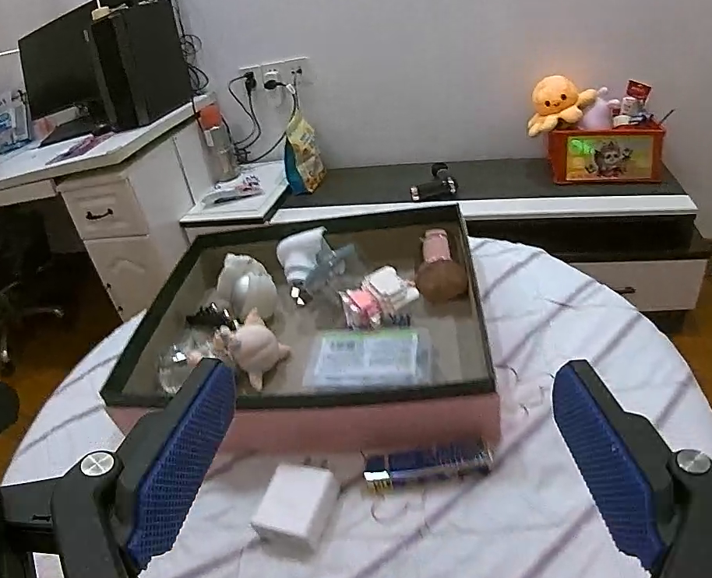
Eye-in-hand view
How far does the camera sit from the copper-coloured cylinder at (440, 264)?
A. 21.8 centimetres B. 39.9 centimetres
B.
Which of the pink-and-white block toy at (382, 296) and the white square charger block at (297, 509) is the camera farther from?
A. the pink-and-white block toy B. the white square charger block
A.
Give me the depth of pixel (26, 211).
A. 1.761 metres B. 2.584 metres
A.
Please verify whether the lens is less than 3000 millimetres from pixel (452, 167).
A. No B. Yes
B.
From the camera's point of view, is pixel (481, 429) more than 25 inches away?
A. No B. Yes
A.
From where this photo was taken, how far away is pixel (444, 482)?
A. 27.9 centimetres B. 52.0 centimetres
A.
